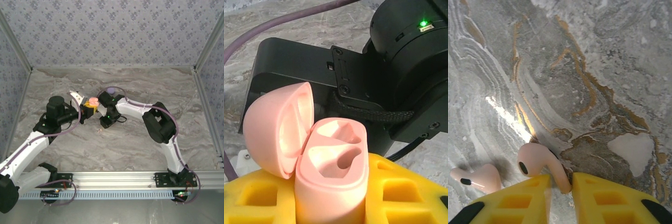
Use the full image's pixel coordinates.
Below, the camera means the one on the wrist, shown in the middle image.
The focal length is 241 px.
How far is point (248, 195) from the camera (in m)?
0.07
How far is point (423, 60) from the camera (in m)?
0.12
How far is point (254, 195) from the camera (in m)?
0.07
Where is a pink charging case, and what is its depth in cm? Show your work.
Pixel: (332, 173)
Edges: (250, 154), (367, 154)
Span in the image = 367 − 250 = 117 px
True span ≈ 3.4 cm
Distance = focal length × true span / span in the image = 241 × 3.4 / 117 = 7.0 cm
